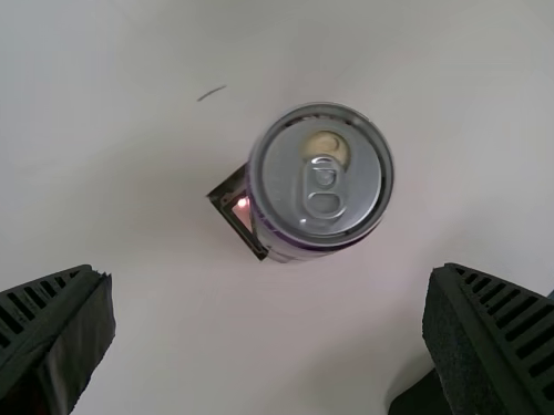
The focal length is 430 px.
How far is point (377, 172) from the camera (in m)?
0.165
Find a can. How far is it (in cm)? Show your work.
Position in the image: (321, 165)
Opposite edges: (309, 103), (331, 252)
Size in the image = √((331 − 309)² + (252 − 103)²) = 151 px
Physical size ≈ 5.7 cm
Depth = focal length × physical size ÷ size in the image = 430 × 5.7 ÷ 151 = 16.2 cm
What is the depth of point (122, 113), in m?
0.306
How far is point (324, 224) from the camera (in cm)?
16.2
